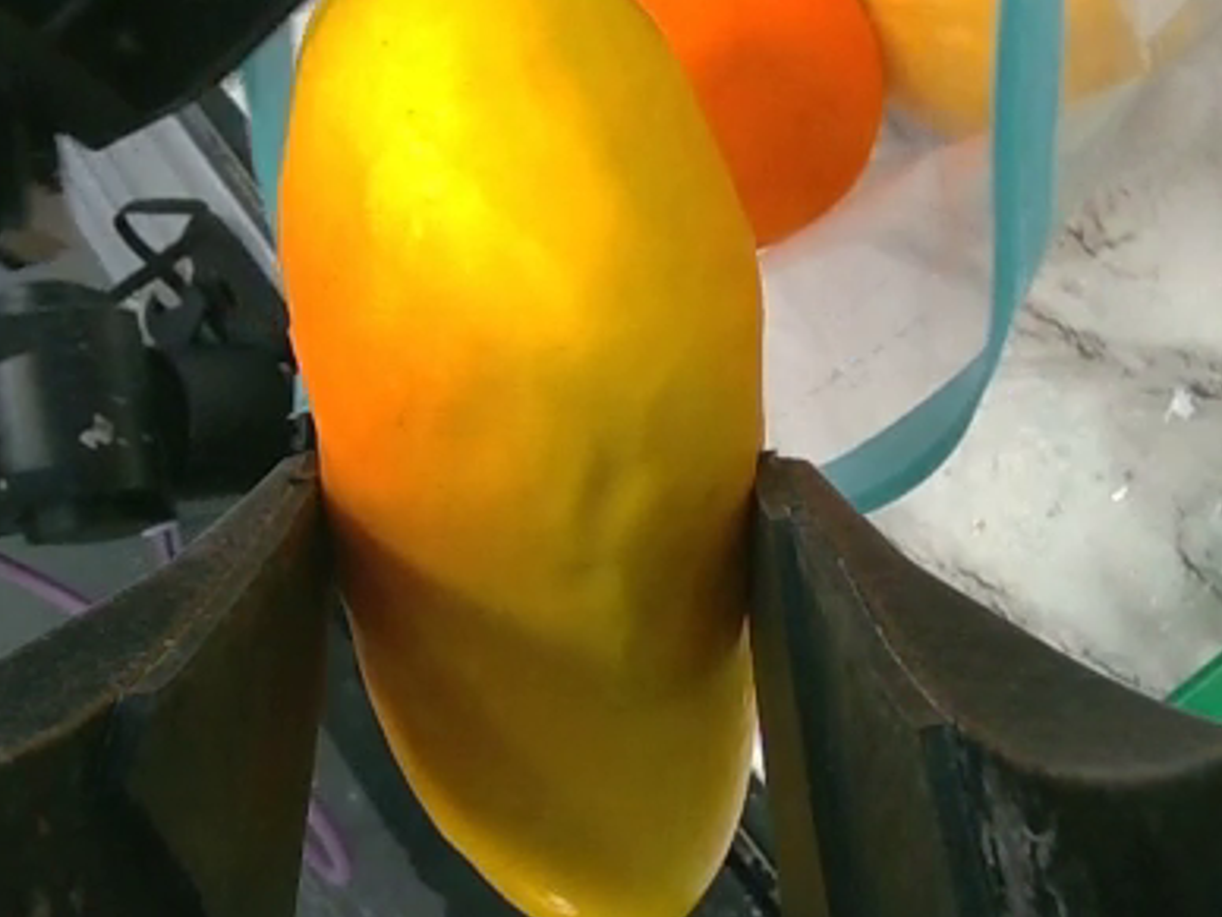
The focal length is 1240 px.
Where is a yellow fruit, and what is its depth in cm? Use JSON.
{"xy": [518, 234], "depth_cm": 11.1}
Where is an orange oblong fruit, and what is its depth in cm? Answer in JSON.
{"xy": [763, 14], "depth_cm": 26.4}
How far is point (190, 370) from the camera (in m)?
0.473
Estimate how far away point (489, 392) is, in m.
0.114
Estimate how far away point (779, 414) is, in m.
0.387
